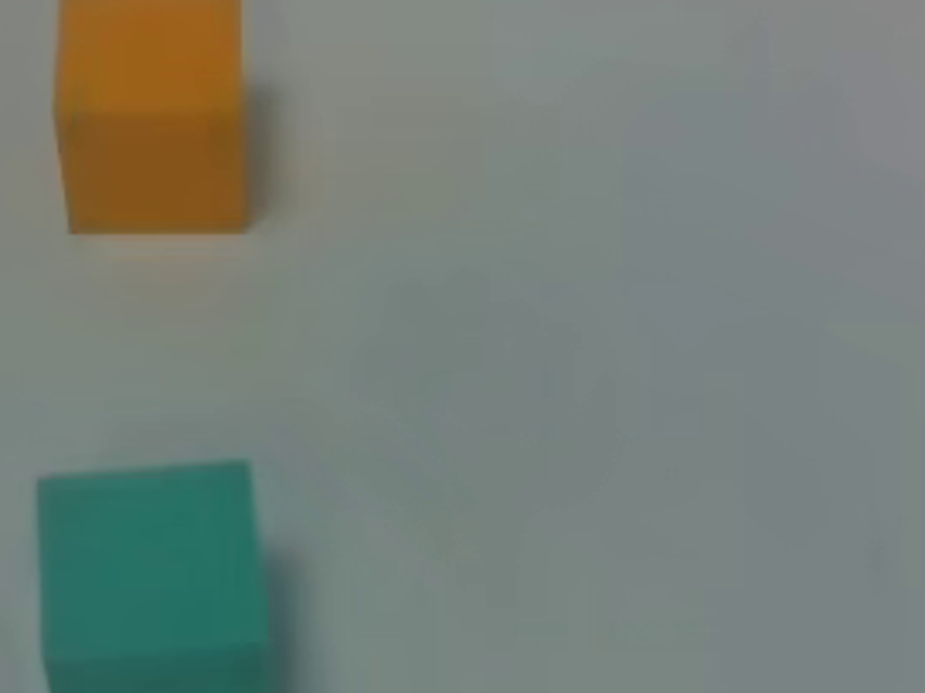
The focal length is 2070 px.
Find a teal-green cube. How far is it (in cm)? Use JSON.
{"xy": [158, 619], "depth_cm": 36.9}
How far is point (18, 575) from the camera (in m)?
0.42
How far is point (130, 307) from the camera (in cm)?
46.5
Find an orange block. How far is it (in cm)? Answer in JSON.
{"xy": [151, 49], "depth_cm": 44.8}
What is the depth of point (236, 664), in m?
0.37
